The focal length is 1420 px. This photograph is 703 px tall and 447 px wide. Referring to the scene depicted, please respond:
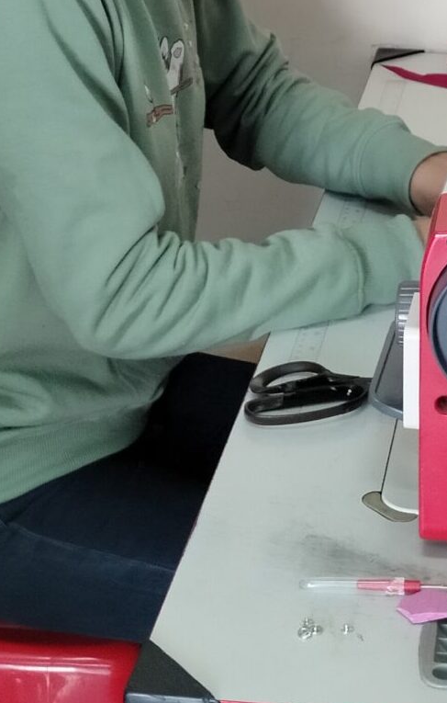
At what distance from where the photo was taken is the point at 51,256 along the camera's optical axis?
3.47 feet

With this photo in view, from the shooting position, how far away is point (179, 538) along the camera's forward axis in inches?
46.7

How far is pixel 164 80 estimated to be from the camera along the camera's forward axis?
1258 mm

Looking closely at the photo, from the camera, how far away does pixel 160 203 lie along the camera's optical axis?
105 cm

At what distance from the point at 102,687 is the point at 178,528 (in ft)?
0.46

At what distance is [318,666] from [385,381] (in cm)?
30

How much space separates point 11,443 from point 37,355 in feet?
0.26

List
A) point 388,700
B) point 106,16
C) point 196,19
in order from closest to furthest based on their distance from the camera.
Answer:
1. point 388,700
2. point 106,16
3. point 196,19

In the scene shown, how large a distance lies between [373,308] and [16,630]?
1.32 ft

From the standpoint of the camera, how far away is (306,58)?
1980 mm

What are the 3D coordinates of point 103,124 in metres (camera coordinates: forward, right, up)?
(1.04, -0.09, 0.17)

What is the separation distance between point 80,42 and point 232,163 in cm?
106

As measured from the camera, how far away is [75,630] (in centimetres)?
121

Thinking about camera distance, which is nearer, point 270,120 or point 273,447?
point 273,447

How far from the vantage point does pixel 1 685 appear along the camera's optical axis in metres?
1.17

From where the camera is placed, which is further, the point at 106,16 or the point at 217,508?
the point at 106,16

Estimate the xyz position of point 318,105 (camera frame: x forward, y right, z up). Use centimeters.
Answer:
(149, 10, 26)

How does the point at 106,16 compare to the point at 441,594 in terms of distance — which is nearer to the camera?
the point at 441,594

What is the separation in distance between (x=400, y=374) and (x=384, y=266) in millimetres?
128

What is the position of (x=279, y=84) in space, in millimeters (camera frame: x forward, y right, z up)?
(1527, 61, 291)

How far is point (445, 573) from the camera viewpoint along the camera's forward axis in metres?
0.89

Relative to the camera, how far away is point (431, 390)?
0.86m

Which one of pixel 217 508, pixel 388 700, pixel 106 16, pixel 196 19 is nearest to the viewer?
pixel 388 700
